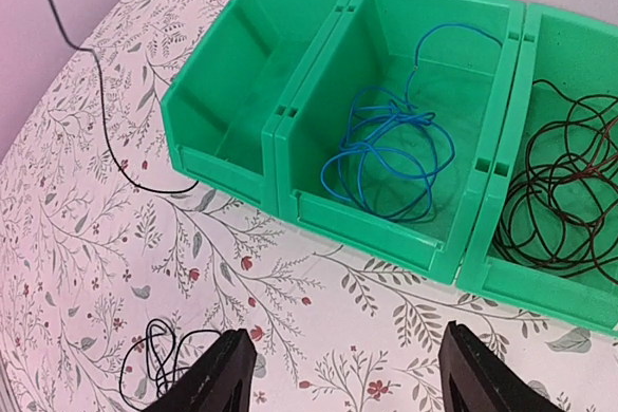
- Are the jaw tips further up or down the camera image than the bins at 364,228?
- In the camera image, the jaw tips appear further down.
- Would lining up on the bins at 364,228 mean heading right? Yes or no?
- yes
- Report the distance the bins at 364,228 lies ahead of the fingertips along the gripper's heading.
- Around 111 millimeters to go.
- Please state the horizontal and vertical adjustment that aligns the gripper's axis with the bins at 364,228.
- The gripper should go 14 millimeters to the right and 38 millimeters down.
